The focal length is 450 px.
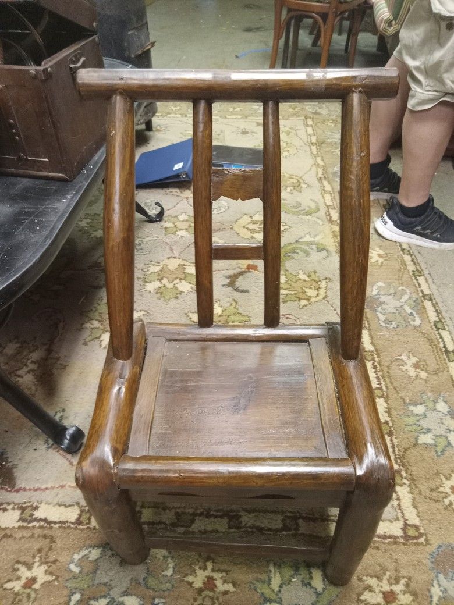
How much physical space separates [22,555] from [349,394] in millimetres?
696

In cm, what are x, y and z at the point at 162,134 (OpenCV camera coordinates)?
(-32, -83, 222)

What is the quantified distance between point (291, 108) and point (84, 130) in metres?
1.58

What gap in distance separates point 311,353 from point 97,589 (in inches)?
22.9

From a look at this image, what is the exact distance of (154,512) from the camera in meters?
0.93

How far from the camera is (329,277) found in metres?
1.44

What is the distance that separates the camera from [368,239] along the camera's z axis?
2.17 feet

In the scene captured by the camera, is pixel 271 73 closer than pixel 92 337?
Yes

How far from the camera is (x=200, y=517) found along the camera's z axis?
92 cm

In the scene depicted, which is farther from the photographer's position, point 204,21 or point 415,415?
point 204,21

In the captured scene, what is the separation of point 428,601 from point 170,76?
3.20 ft

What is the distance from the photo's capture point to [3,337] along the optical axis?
4.15 ft

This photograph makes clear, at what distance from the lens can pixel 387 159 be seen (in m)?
1.78

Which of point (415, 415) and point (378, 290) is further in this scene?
point (378, 290)

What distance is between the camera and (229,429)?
0.68 metres

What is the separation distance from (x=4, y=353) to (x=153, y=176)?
36.7 inches

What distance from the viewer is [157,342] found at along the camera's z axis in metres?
0.81

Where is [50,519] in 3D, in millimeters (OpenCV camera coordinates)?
(-356, 438, 908)

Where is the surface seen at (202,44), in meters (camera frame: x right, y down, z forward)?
(-0.18, -1.92, 3.35)

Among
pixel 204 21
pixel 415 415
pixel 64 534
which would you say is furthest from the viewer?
pixel 204 21

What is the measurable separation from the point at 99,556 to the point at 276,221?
71cm

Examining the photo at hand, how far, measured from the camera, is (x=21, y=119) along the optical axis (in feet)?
3.37

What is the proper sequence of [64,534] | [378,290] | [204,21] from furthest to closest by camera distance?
[204,21] > [378,290] > [64,534]
